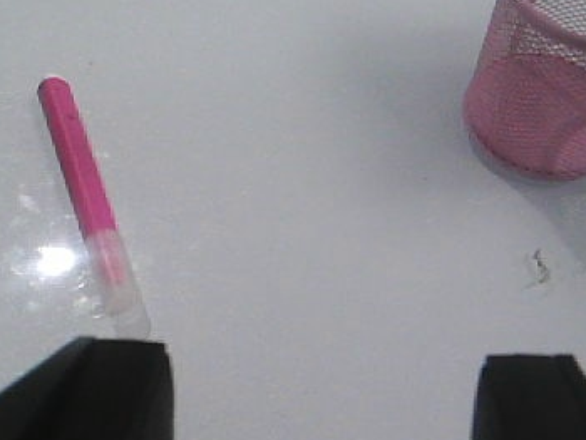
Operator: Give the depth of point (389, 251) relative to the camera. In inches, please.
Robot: I'd say 14.9 in.
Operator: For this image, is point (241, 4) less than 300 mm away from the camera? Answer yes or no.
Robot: no
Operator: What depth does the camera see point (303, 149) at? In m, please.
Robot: Approximately 0.407 m.
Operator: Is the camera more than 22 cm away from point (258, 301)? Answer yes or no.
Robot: yes
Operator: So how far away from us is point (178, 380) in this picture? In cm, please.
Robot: Roughly 34.7 cm.
